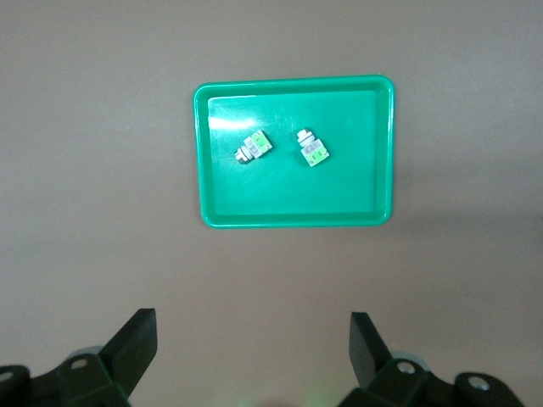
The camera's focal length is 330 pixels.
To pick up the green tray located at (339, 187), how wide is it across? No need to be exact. Close to 34 centimeters.
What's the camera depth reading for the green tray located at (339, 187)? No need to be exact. About 59 centimeters from the camera.
